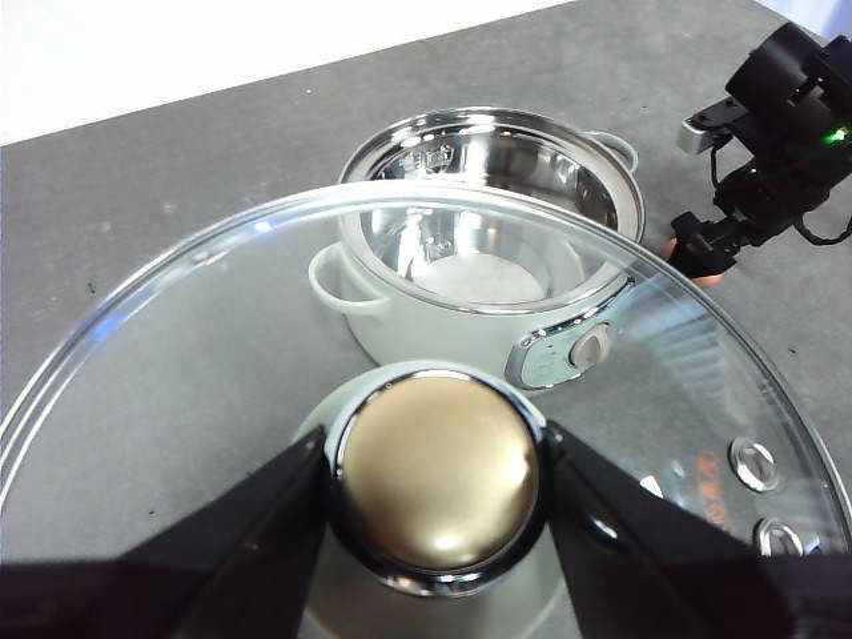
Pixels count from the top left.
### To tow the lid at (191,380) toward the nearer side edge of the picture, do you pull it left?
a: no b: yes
b: yes

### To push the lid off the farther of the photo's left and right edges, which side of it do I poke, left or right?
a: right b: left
b: left

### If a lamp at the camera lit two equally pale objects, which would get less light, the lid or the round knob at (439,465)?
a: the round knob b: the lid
b: the lid

